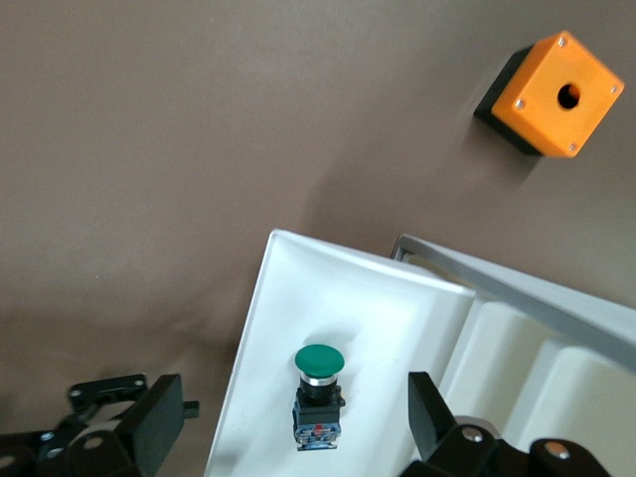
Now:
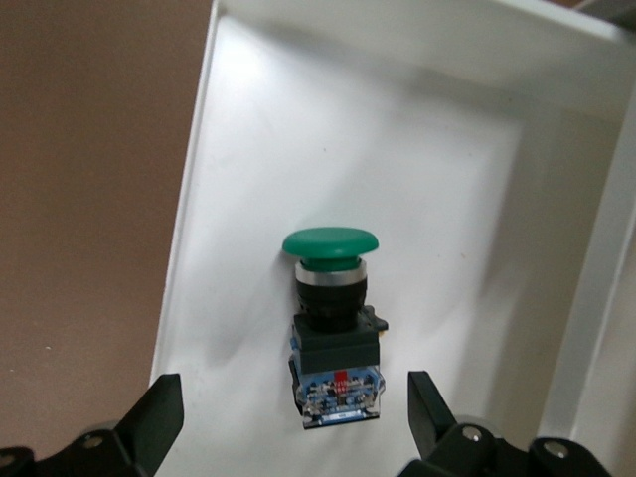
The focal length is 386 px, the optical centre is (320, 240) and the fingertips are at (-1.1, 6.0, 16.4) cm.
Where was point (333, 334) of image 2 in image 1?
[317, 406]
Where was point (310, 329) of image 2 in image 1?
[305, 402]
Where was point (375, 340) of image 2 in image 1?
[337, 411]
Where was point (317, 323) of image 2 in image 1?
[309, 400]
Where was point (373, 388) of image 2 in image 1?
[334, 433]
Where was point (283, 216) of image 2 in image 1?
[297, 338]
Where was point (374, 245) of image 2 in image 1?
[341, 367]
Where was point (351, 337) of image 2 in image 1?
[325, 409]
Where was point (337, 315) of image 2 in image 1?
[320, 398]
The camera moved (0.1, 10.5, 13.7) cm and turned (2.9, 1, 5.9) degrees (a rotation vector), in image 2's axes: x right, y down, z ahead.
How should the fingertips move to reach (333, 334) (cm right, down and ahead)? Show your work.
Match in image 1: (317, 406)
Lens distortion: small
With the camera's turn undone = (317, 406) rotated by (-2.9, -1, -5.9) degrees = (329, 429)
Parallax in y = 429 - 334 = 95 px
Pixels from centre = 429 - 240 = 189 px
Depth = (focal length · move down - pixels from centre · move ahead) / parallax = (386 · 10.5 - 189 · 13.7) / 95 = (4053 - 2589.3) / 95 = 1463.7 / 95 = 15.4 cm
Right of the camera = (x - centre x) · depth / focal length = (333 - 320) · 15.4 / 386 = 0.5 cm
Down from the camera = (y - centre y) · depth / focal length = (334 - 240) · 15.4 / 386 = 3.8 cm
Offset = (right, down, depth) - fingertips = (0.5, 3.8, 15.4) - (-1.1, 6.0, 16.4) = (1.6, -2.2, -1.0) cm
If I closed now, would that point be between the fingertips? no
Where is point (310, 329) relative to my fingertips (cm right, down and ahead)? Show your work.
Match in image 1: (305, 402)
Lens distortion: small
With the camera's turn undone = (305, 402) rotated by (-2.9, -1, -5.9) degrees = (316, 427)
Parallax in y = 427 - 329 = 98 px
Pixels from centre = 427 - 240 = 187 px
Depth = (focal length · move down - pixels from centre · move ahead) / parallax = (386 · 10.5 - 187 · 13.7) / 98 = (4053 - 2561.9) / 98 = 1491.1 / 98 = 15.2 cm
Right of the camera = (x - centre x) · depth / focal length = (310 - 320) · 15.2 / 386 = -0.4 cm
Down from the camera = (y - centre y) · depth / focal length = (329 - 240) · 15.2 / 386 = 3.5 cm
Offset = (right, down, depth) - fingertips = (-0.4, 3.5, 15.2) - (-1.1, 6.0, 16.4) = (0.7, -2.5, -1.2) cm
If I closed now, would that point be between the fingertips? no
